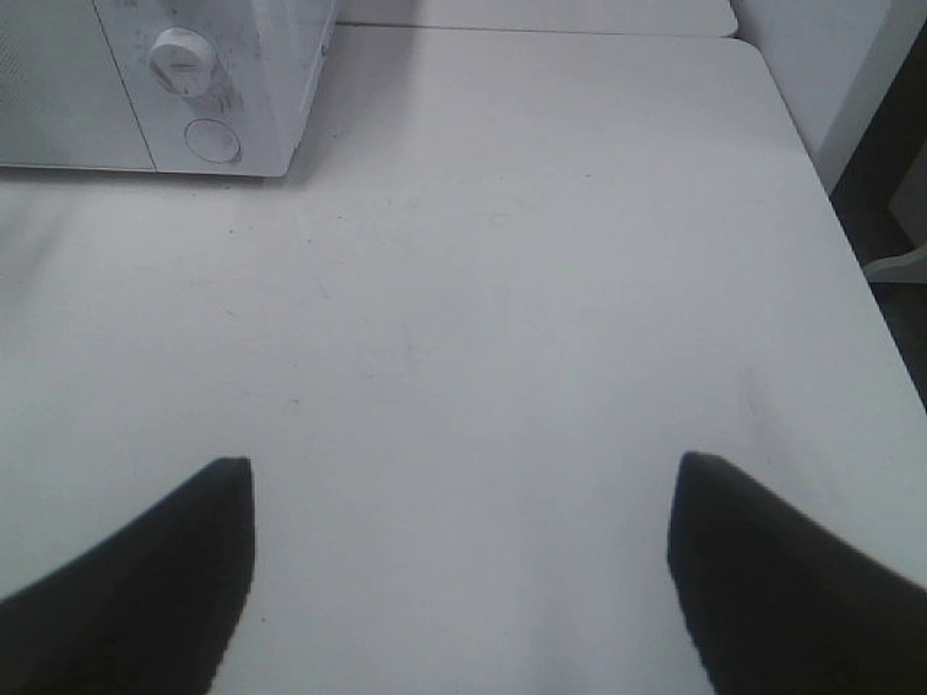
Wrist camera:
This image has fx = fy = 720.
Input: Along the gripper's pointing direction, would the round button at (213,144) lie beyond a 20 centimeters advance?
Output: yep
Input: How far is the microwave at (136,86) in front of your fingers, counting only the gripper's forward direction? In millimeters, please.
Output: 387 millimeters along the approach axis.
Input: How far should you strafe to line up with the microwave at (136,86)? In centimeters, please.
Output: 19.9 centimeters to the left, approximately.
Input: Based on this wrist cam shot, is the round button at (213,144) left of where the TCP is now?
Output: yep
